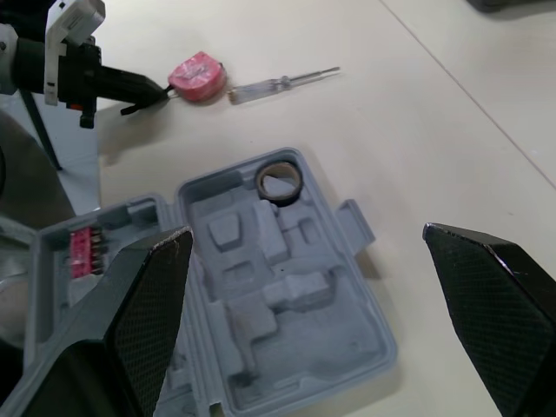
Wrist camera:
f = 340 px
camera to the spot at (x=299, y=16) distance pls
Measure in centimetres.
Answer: 45.8cm.
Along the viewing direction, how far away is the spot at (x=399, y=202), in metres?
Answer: 0.300m.
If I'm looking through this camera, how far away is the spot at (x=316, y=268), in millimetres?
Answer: 267mm.
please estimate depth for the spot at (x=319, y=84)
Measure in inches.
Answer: 15.3in.
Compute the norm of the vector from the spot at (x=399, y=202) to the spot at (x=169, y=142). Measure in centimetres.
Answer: 24.2cm.
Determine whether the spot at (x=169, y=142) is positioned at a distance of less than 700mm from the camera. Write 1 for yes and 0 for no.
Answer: 1
